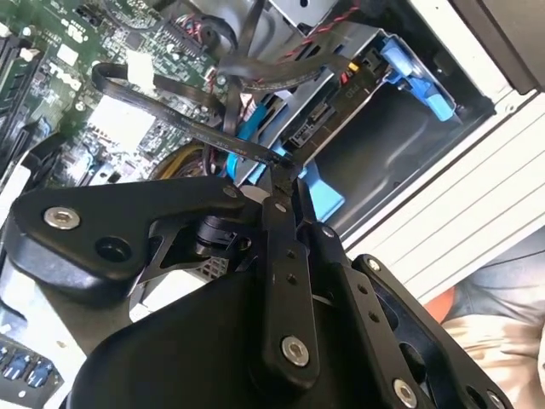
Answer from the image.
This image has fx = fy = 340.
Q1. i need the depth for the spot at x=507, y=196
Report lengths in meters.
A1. 0.385 meters

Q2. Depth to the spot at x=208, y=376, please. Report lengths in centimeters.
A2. 6.0 centimeters

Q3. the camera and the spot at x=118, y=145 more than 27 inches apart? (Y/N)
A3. N

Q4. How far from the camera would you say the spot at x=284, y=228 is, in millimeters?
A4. 107 millimeters

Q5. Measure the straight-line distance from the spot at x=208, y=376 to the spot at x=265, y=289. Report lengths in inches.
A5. 0.9 inches

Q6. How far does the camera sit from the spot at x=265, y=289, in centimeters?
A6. 7.7 centimeters

